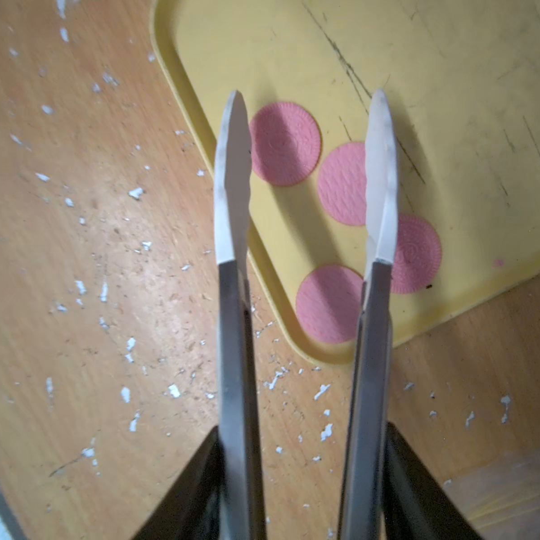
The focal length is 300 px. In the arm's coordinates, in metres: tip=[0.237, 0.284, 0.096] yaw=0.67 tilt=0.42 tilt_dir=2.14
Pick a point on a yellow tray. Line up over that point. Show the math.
Yellow tray: pixel (512, 92)
Going straight down, the gripper lands at: (290, 351)
Gap right in the picture: about 0.125 m
Gap up in the picture: about 0.141 m
Picture right, in the arm's axes = (cos(yaw), sin(yaw)) = (cos(0.67), sin(0.67)) = (0.784, 0.621)
Picture up, in the arm's axes = (-sin(yaw), cos(yaw)) = (-0.621, 0.784)
Move = gap right * picture right + gap up * picture up = 0.125 * (0.784, 0.621) + 0.141 * (-0.621, 0.784) = (0.010, 0.188) m
Goal = tip + move = (0.237, 0.284) + (0.010, 0.188) = (0.247, 0.472) m
Distance to move = sqrt(0.010^2 + 0.188^2) = 0.188 m
Already lined up (within 0.02 m)? 0.188 >= 0.02, so no
